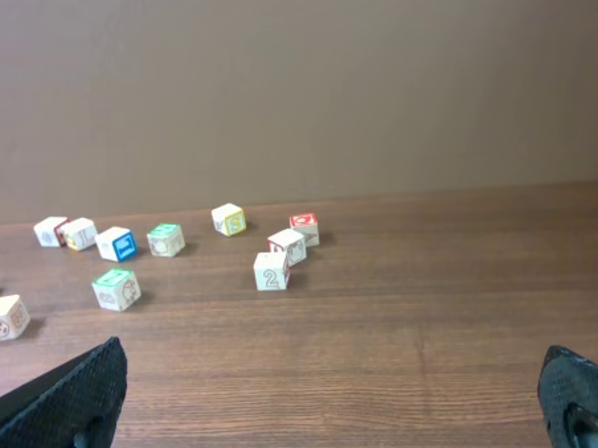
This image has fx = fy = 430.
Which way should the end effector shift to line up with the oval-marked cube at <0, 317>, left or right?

left

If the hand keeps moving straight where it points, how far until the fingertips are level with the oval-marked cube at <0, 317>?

about 24.0 centimeters

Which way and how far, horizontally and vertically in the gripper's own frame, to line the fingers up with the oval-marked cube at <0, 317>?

left 30.8 centimeters, down 18.2 centimeters

